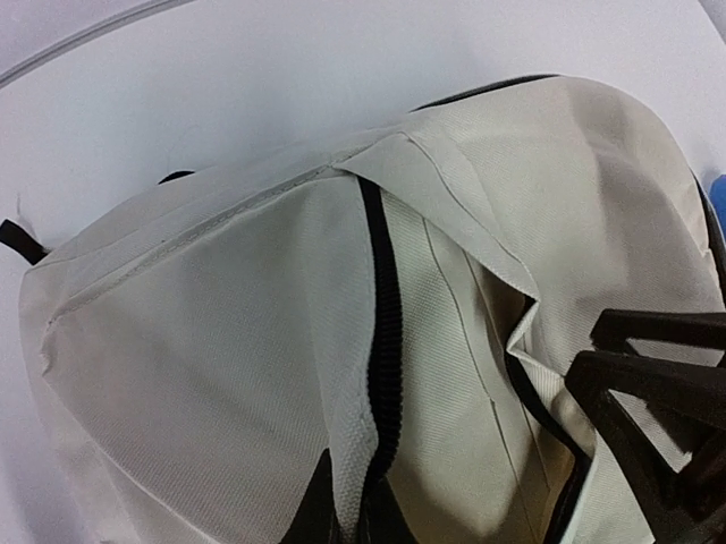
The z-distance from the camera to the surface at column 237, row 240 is 17.3 cm.
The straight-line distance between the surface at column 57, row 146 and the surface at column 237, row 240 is 30.4 cm.
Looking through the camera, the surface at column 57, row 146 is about 30.4 cm away.
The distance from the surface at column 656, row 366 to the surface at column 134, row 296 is 21.8 cm.
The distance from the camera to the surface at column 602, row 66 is 31.0 cm.
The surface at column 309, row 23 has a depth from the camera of 31.8 cm.
